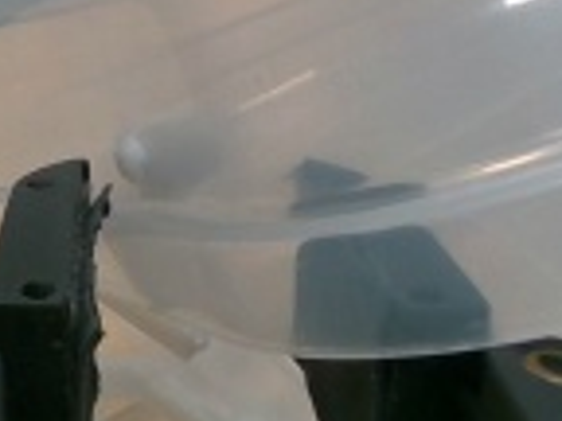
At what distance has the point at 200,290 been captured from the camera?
0.09 meters

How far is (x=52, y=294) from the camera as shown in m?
0.08

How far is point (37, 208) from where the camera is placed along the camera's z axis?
9.2 centimetres

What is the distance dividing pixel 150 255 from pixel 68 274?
1.6 cm

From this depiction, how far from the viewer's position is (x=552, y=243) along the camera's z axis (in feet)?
0.26

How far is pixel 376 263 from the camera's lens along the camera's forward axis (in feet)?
0.26

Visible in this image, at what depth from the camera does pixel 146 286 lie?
100mm

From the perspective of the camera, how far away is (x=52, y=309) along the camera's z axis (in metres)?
0.07

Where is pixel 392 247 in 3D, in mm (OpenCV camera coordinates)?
(9, 3, 79)

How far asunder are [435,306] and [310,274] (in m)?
0.01

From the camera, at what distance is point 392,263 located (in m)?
0.08

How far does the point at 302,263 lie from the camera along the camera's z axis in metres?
0.08

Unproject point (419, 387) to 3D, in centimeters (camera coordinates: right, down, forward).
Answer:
(1.2, 1.7, 8.5)

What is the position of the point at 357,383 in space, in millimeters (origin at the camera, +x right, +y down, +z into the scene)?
(7, 18, 90)
